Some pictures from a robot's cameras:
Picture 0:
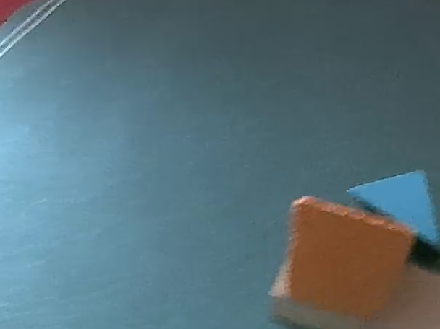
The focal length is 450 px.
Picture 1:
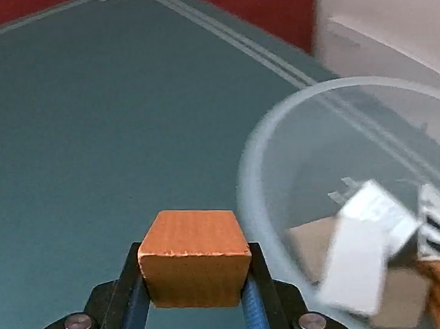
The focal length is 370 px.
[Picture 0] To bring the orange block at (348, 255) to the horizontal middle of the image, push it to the left.
